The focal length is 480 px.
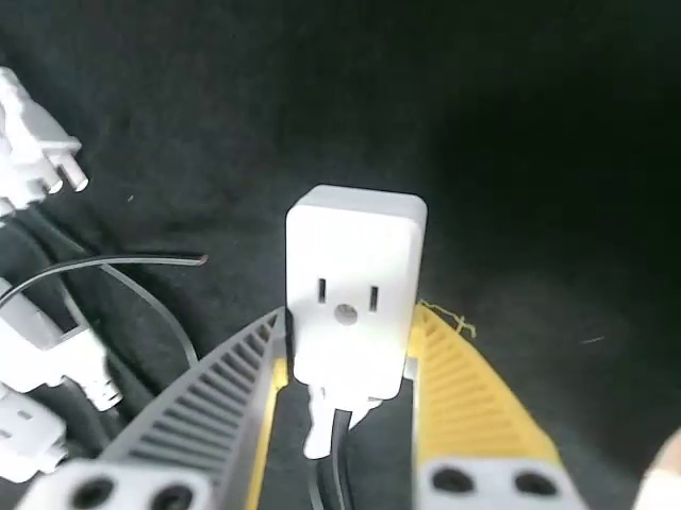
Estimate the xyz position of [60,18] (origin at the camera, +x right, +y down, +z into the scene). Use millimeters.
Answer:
(-104, -90, 188)

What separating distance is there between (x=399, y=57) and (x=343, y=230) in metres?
0.070

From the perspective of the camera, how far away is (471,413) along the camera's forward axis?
9.1 centimetres

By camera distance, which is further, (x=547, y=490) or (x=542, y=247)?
(x=542, y=247)

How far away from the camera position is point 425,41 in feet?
0.490

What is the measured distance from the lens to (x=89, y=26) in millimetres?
184

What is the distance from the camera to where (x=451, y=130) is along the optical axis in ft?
0.502

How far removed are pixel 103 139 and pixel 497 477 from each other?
0.186 m

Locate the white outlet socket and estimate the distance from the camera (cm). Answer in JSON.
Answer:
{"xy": [353, 256], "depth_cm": 11.6}

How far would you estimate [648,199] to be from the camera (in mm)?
141

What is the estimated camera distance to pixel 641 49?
13.3 centimetres

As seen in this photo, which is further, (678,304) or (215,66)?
(215,66)

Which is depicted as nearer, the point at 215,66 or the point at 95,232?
the point at 215,66

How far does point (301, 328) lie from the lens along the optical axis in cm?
12.7

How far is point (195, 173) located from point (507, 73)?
0.376 feet

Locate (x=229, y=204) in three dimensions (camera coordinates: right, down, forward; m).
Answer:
(-0.038, -0.017, 0.185)

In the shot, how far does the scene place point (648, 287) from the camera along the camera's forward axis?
0.147 meters

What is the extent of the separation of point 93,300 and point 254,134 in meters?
0.111
